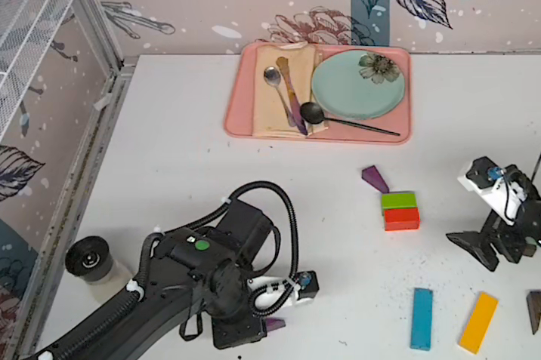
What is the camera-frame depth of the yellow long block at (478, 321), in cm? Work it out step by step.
Edges: (467, 350), (490, 292)
Real size ≈ 9.7 cm
Apparent size = √((490 − 467)² + (350 − 292)²) = 62 px
Focal length ≈ 550 px
Distance from the camera = focal length × real size / apparent size = 550 × 9.7 / 62 = 86.0 cm
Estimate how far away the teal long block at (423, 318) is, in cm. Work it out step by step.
Edges: (423, 287), (423, 350)
Real size ≈ 9.4 cm
Apparent size = 350 − 287 = 63 px
Distance from the camera = focal length × real size / apparent size = 550 × 9.4 / 63 = 82.1 cm
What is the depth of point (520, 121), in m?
1.108
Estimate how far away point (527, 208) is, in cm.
70.9
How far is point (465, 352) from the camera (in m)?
0.831
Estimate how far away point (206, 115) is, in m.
1.133
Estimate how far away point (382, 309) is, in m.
0.879
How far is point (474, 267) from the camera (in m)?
0.925
